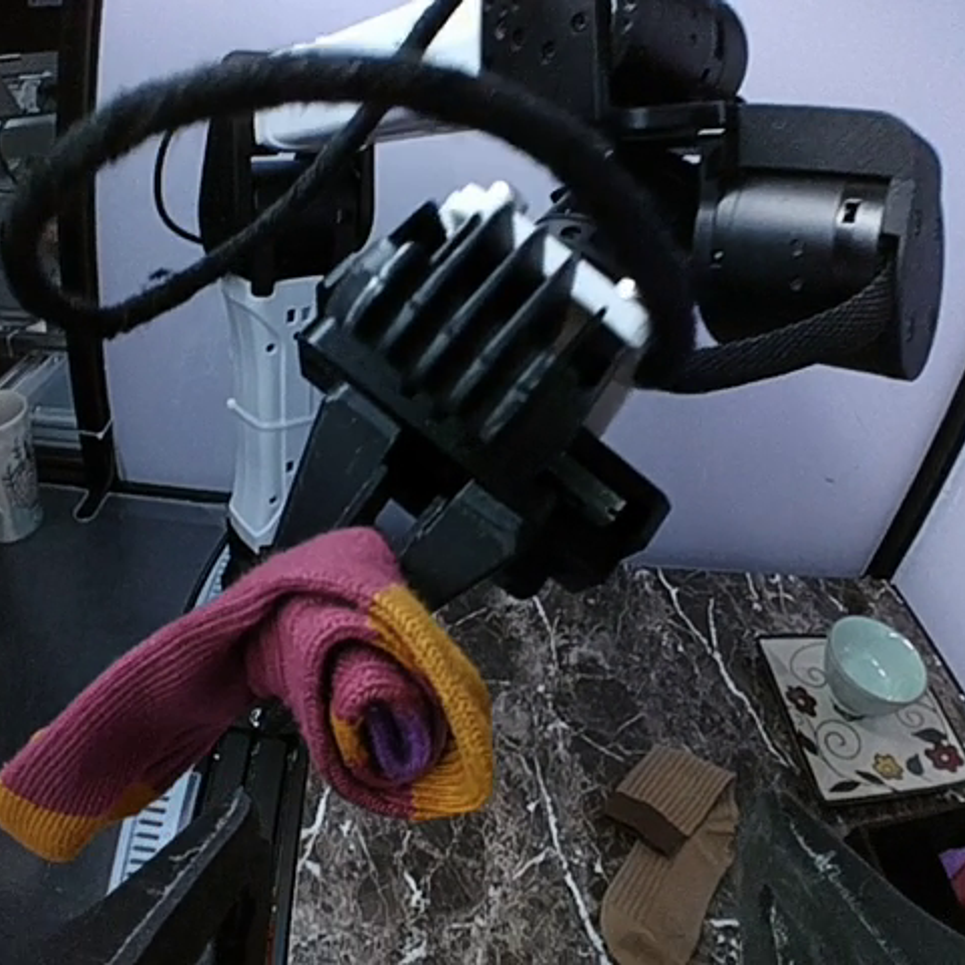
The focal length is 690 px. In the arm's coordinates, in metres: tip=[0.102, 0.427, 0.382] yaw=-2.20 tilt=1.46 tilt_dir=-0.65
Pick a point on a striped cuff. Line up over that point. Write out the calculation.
Striped cuff: pixel (395, 728)
Going straight down, the gripper lands: below the picture
Error right in the picture ~ -0.018 m
Error up in the picture ~ 0.020 m
Picture right, in the arm's axes = (cos(yaw), sin(yaw)) = (cos(-2.20), sin(-2.20)) = (-0.589, -0.808)
Picture up, in the arm's axes = (-sin(yaw), cos(yaw)) = (0.808, -0.589)
Move = error right * picture right + error up * picture up = -0.018 * (-0.589, -0.808) + 0.020 * (0.808, -0.589) = (0.027, 0.003) m
New position = tip + move = (0.102, 0.427) + (0.027, 0.003) = (0.129, 0.430) m
Length of the move = sqrt(0.027**2 + 0.003**2) = 0.027 m
Lined up already (within 0.02 m)? 0.027 >= 0.02, so no
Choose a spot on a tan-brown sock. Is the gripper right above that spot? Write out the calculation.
Tan-brown sock: pixel (664, 867)
Going straight down, the gripper lands: below the picture
Error right in the picture ~ 0.188 m
Error up in the picture ~ 0.180 m
Picture right, in the arm's axes = (cos(yaw), sin(yaw)) = (cos(-2.20), sin(-2.20)) = (-0.589, -0.808)
Picture up, in the arm's axes = (-sin(yaw), cos(yaw)) = (0.808, -0.589)
Move = error right * picture right + error up * picture up = 0.188 * (-0.589, -0.808) + 0.180 * (0.808, -0.589) = (0.035, -0.258) m
New position = tip + move = (0.102, 0.427) + (0.035, -0.258) = (0.137, 0.169) m
Length of the move = sqrt(0.035**2 + (-0.258)**2) = 0.260 m
Lined up (within 0.02 m)? 0.260 >= 0.02, so no
